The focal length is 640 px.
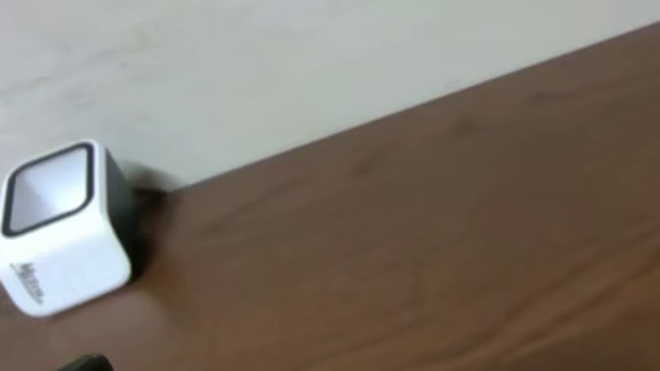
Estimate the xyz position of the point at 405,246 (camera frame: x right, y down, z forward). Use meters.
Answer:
(0.051, 0.040, 0.422)

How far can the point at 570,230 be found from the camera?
1.210 feet

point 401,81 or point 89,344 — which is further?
point 401,81

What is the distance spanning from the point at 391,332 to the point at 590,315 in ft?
0.361

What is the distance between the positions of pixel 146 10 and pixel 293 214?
0.215m

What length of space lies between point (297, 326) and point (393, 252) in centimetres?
7.8

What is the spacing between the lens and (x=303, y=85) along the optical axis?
0.592 metres

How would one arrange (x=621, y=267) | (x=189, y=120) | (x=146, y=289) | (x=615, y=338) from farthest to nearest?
(x=189, y=120)
(x=146, y=289)
(x=621, y=267)
(x=615, y=338)

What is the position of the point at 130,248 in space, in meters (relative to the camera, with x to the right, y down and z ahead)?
(-0.154, 0.050, 0.537)

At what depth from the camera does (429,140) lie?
1.750 feet

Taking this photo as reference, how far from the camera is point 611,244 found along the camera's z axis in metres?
0.343

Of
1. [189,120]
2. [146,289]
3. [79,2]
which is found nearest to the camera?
[146,289]

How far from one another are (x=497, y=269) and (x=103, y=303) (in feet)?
0.999

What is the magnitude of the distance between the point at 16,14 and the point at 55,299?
23.5 cm

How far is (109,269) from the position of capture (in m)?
0.509

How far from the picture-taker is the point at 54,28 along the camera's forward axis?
1.865ft

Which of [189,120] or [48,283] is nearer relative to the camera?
[48,283]

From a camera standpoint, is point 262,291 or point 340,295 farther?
point 262,291

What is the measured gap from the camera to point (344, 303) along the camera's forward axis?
0.398 meters

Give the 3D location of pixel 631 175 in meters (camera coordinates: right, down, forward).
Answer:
(0.196, -0.006, 0.389)

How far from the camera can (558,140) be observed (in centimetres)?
45.6

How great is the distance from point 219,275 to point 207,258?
0.031 m

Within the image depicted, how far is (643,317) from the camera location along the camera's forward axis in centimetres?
29.3
